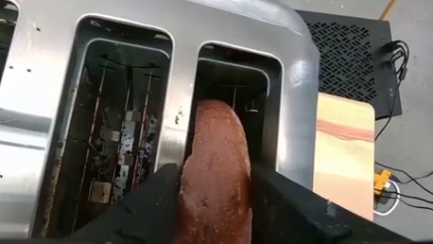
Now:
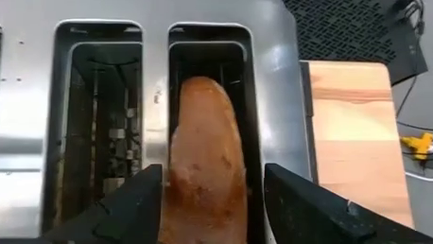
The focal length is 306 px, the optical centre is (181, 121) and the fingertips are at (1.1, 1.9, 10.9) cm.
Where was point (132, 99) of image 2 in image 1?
[133, 102]
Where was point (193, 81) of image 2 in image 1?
[211, 105]
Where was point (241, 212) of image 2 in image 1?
out of view
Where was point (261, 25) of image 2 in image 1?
[293, 59]
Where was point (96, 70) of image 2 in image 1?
[105, 67]
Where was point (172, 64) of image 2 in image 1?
[195, 83]
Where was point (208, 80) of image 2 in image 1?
[226, 107]
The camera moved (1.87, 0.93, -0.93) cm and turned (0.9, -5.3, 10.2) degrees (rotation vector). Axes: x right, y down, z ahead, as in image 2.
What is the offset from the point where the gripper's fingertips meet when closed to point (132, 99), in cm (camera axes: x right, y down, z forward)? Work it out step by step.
Match in image 1: (133, 102)
Lens distortion: small
With the camera's turn undone = (133, 102) rotated by (-0.9, 5.3, -10.2) degrees = (159, 113)
Disparity in x = 159 - 132 = 27 px
Pixels from centre = 159 - 181 = -22 px
Depth = (focal length * move right - pixels from centre * move ahead) / disparity = (306 * 1.87 - (-22) * (-0.93)) / 27 = (572.22 - 20.46) / 27 = 551.76 / 27 = 20.4 cm
Right of the camera = (x - centre x) * depth / focal length = (132 - 181) * 20.4 / 306 = -3.3 cm
Down from the camera = (y - centre y) * depth / focal length = (99 - 121) * 20.4 / 306 = -1.5 cm
Offset = (right, down, depth) - fingertips = (-3.3, -1.5, 20.4) - (1.1, 1.9, 10.9) = (-4.4, -3.4, 9.5) cm
Between the fingers? no
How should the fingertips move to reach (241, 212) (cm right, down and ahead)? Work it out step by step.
Match in image 1: out of view, so can't triangulate
Estimated depth: about 11.3 cm
Right of the camera = (x - centre x) * depth / focal length = (241 - 181) * 11.3 / 306 = 2.2 cm
Down from the camera = (y - centre y) * depth / focal length = (212 - 121) * 11.3 / 306 = 3.4 cm
Offset = (right, down, depth) - fingertips = (2.2, 3.4, 11.3) - (1.1, 1.9, 10.9) = (1.1, 1.5, 0.4) cm
Between the fingers? maybe
